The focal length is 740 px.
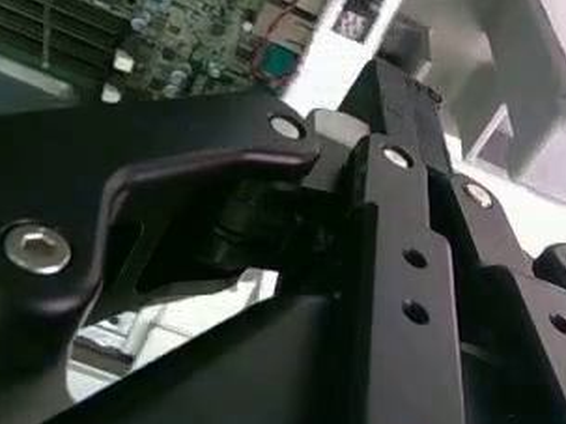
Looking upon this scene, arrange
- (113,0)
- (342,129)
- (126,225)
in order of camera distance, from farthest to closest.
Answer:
1. (113,0)
2. (342,129)
3. (126,225)

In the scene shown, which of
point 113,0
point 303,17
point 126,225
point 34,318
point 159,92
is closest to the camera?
point 34,318

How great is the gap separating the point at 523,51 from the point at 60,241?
0.845ft

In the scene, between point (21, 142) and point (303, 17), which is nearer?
point (21, 142)

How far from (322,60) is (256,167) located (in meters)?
0.10

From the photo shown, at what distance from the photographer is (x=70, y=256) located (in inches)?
3.01

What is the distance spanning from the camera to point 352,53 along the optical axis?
19.6 centimetres

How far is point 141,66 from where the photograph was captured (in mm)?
372

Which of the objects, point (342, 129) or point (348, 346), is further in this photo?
point (342, 129)

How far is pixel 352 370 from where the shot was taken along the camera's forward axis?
7.5cm

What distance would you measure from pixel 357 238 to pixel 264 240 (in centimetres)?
2.0

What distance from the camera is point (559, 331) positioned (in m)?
0.09

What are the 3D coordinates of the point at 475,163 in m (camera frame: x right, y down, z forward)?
(0.095, -0.024, 0.358)

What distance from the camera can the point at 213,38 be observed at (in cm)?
36.2

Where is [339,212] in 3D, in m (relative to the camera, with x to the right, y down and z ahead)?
(0.009, 0.000, 0.115)

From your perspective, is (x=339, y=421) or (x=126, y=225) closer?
(x=339, y=421)

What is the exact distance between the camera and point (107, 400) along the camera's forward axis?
70 millimetres

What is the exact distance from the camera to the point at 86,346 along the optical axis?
0.28 metres

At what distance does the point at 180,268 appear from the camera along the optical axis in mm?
110

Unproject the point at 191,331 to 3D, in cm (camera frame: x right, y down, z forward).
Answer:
(-3.2, 4.2, 27.0)

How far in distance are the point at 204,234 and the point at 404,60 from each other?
26.2 centimetres

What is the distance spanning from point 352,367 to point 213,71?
1.015ft

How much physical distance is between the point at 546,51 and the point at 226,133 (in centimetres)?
20.6
